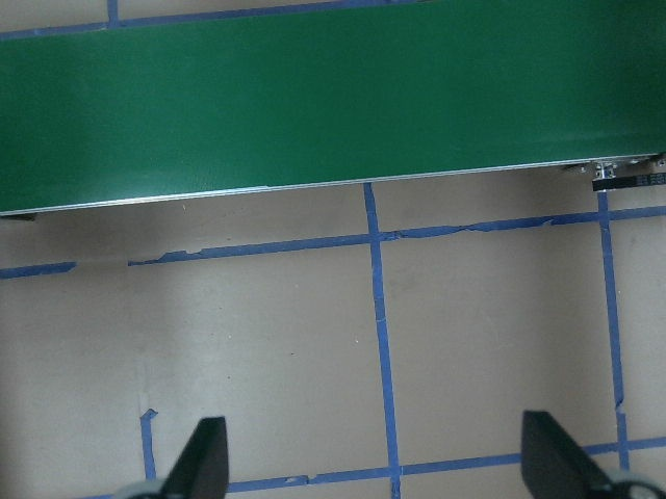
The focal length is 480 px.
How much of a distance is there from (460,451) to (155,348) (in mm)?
330

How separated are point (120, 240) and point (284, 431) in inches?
10.11

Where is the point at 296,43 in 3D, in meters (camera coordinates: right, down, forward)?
(-0.036, -0.179, 0.418)

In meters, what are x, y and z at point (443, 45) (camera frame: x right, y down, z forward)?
(0.093, -0.178, 0.419)

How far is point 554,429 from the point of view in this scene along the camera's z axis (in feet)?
0.428

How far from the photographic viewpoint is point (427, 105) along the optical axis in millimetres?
419

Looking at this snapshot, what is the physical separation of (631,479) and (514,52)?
44.7cm

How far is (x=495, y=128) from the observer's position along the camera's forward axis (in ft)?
1.377

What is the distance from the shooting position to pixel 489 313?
49.5cm

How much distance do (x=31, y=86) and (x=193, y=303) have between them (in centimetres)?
24.1

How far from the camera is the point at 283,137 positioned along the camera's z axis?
417mm

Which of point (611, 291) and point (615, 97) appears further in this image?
point (611, 291)

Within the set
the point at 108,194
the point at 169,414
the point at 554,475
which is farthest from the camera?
the point at 169,414

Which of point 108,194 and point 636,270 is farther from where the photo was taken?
point 636,270

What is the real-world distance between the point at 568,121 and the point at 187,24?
34.2 centimetres

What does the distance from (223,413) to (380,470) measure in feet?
0.562

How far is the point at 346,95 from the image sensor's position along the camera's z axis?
0.418m

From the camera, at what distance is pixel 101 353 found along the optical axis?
1.602 ft

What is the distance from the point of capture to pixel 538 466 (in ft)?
0.434

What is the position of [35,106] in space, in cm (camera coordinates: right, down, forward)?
(-26.2, -12.4, 41.7)

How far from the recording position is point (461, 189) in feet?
1.618

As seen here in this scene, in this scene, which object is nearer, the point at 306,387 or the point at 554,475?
the point at 554,475

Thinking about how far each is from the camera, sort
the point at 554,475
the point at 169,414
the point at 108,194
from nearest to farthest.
the point at 554,475
the point at 108,194
the point at 169,414
